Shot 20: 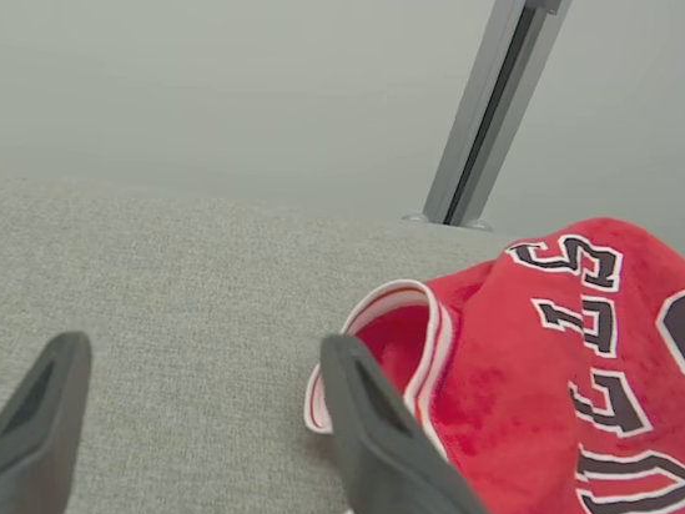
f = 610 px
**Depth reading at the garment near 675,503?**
Estimated at 21.0 cm.

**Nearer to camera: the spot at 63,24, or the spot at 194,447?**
The spot at 194,447 is in front.

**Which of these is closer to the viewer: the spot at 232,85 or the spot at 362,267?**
Looks like the spot at 362,267.

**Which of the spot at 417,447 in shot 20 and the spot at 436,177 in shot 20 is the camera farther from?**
That would be the spot at 436,177 in shot 20.

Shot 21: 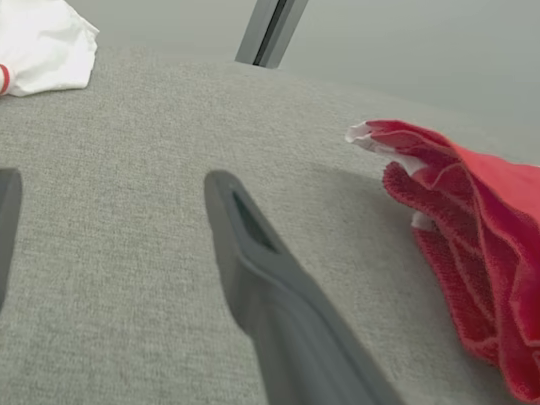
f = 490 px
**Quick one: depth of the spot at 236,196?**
Close to 9.7 cm.

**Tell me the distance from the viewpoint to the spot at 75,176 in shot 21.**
Somewhere near 22.4 cm.

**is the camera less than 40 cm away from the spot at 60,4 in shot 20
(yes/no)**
No.

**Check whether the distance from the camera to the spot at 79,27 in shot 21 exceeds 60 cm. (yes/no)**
No.

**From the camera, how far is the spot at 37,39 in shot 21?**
I'd say 28.4 cm.

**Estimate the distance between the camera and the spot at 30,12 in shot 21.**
Its depth is about 29.4 cm.

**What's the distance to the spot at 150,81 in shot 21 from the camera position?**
That's 32.9 cm.

